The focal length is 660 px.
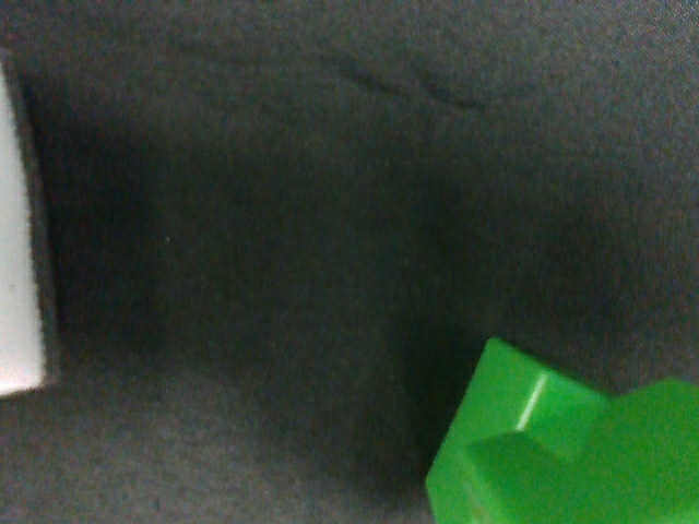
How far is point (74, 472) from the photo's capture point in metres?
0.129

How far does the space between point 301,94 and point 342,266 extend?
0.112 feet

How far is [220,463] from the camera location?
5.05 inches

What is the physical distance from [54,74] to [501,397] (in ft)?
0.336

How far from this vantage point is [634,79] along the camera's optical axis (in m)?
0.127

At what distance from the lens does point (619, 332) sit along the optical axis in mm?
128

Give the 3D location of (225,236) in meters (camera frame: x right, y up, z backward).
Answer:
(-0.024, 0.005, -0.128)

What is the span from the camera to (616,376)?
0.418ft

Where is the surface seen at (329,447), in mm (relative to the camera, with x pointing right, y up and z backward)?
(-4, -35, -128)

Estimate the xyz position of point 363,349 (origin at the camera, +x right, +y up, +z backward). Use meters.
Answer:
(0.002, -0.017, -0.128)

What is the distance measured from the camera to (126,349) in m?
0.129

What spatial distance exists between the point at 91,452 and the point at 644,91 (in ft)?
0.414

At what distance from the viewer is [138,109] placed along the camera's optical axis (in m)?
0.128

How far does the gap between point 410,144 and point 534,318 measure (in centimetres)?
4.1

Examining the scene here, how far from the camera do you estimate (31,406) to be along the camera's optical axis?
12.9cm

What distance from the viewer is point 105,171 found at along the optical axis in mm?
128

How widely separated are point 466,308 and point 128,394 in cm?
6.7

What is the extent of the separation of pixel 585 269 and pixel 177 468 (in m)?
0.087
